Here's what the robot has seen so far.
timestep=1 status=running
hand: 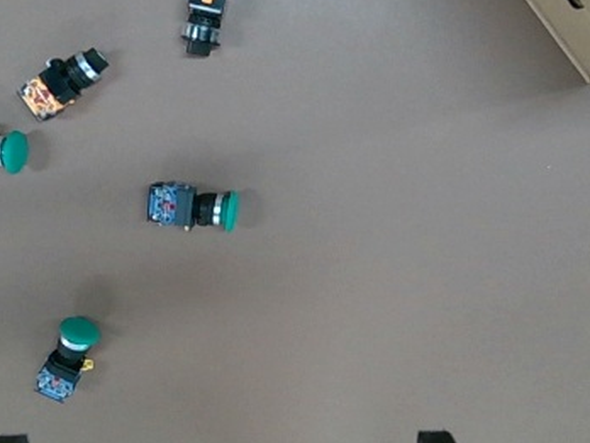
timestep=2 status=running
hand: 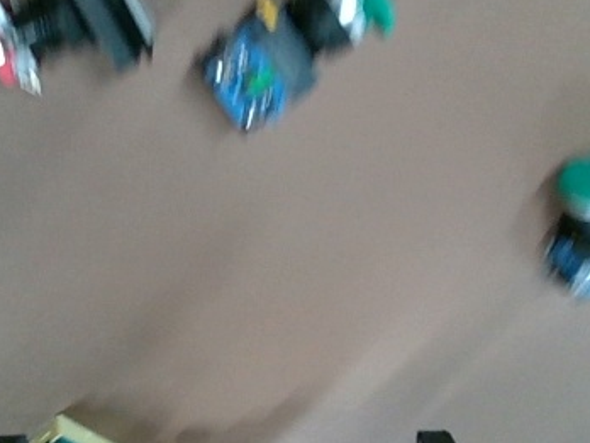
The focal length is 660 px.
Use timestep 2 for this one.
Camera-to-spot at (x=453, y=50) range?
Depth: 31.4 cm.
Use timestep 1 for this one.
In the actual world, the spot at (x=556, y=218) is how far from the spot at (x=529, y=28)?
17.7 cm or so.
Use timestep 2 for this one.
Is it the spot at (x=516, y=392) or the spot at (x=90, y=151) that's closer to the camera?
Looks like the spot at (x=90, y=151).
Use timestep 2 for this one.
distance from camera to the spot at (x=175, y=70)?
Roughly 27.4 cm from the viewpoint.
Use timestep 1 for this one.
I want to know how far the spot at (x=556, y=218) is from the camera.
The spot at (x=556, y=218) sits about 62.3 cm away.
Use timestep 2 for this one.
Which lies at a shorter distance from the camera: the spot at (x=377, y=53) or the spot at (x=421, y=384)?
It looks like the spot at (x=377, y=53) is nearer.
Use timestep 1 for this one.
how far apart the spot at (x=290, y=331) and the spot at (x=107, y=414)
Roughly 20.6 cm.
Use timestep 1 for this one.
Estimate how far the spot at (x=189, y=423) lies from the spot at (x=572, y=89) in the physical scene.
It's about 48.7 cm.
